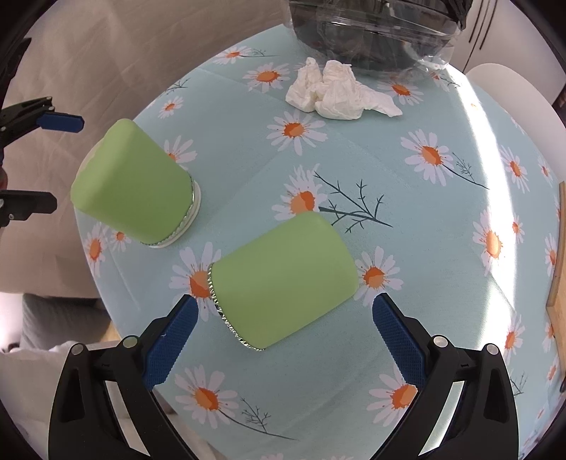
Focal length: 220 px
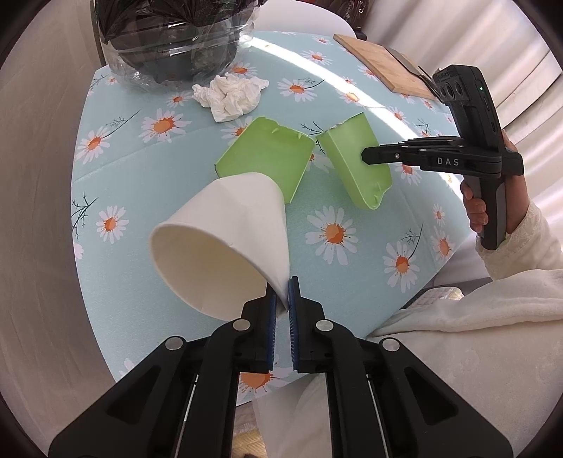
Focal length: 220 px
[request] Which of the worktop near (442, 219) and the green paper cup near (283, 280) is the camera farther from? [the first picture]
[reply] The worktop.
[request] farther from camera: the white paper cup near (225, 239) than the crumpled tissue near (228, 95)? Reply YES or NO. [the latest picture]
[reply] NO.
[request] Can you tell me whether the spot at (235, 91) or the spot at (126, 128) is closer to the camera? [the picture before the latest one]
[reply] The spot at (126, 128).
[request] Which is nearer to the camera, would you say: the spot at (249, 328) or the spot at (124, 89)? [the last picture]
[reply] The spot at (249, 328).
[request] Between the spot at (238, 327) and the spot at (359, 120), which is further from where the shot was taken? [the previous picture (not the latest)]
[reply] The spot at (359, 120).
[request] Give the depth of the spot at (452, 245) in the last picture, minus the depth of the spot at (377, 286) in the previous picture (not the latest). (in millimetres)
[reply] 127 mm.
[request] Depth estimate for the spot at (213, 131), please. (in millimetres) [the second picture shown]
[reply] ~227 mm.
